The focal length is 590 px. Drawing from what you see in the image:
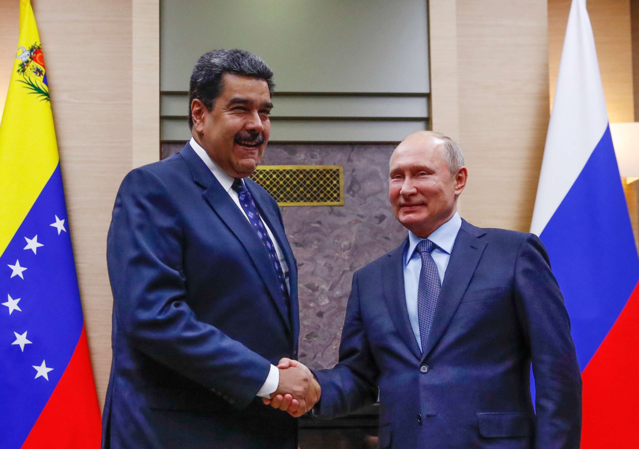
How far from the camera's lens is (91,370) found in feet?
10.2

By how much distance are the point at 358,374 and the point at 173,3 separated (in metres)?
2.34

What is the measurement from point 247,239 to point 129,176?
398 mm

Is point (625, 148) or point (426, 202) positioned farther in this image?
point (625, 148)

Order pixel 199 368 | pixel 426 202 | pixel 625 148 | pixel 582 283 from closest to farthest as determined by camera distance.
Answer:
pixel 199 368 < pixel 426 202 < pixel 582 283 < pixel 625 148

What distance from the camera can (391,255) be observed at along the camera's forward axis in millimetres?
2051

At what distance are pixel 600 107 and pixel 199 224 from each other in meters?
2.43

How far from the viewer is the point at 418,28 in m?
3.41

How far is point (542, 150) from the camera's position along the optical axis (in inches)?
136

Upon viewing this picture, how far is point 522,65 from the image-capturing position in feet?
11.4

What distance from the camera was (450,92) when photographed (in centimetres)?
338

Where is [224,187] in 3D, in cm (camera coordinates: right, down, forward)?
(-31, -12, 192)

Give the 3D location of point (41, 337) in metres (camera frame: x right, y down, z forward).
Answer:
(-1.40, 0.57, 2.98)

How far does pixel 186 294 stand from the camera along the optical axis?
1697mm

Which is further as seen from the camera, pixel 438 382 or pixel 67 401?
pixel 67 401

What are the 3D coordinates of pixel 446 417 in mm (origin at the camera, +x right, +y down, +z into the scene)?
(363, 548, 1682)

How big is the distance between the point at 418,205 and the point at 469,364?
0.52 m

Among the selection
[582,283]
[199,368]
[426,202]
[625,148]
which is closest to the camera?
[199,368]

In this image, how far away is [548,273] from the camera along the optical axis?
1774mm

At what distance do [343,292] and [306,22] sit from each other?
154cm

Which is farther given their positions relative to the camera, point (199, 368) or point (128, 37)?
point (128, 37)

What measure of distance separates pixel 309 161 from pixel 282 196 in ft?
0.82

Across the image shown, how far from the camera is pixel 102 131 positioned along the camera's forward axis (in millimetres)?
3312
